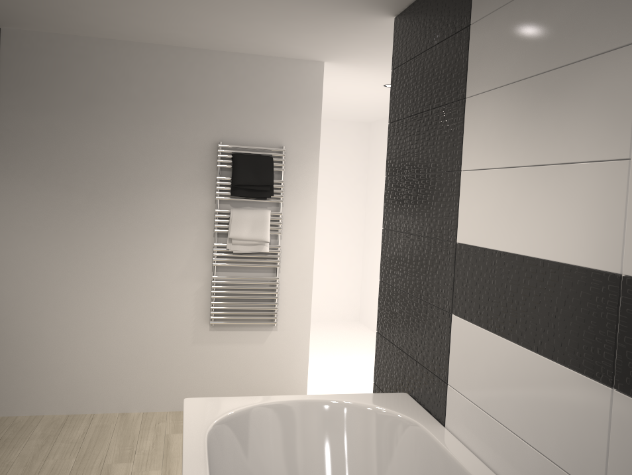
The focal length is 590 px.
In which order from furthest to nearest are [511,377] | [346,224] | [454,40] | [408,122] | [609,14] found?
[346,224] > [408,122] > [454,40] > [511,377] > [609,14]

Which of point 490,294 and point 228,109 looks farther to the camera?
point 228,109

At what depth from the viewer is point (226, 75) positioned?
4.06 meters

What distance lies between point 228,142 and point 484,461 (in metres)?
2.78

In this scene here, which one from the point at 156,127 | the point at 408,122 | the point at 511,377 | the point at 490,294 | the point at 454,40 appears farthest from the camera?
the point at 156,127

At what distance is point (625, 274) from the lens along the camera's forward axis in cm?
142

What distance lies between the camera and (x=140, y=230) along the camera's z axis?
402 centimetres

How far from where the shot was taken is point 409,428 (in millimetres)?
2393

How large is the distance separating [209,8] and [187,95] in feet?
3.24

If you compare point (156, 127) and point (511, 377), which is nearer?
point (511, 377)

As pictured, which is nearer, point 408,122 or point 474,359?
point 474,359

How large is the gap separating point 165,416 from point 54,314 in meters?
1.01

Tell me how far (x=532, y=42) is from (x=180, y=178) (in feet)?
9.05

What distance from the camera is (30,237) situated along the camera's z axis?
3.87 metres

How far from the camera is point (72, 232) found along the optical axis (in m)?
3.93

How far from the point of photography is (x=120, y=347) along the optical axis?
4.06 metres

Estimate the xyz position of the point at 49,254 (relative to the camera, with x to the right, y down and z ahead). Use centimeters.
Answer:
(-176, 11, 391)

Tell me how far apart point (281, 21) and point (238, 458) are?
2288mm

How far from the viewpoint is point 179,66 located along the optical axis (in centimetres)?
399

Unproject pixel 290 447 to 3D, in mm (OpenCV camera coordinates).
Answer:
(-106, 876, 2478)

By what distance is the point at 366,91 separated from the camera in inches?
208

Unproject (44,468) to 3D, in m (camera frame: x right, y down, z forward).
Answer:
(-1.48, 1.26, 3.26)

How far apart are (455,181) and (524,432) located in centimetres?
97
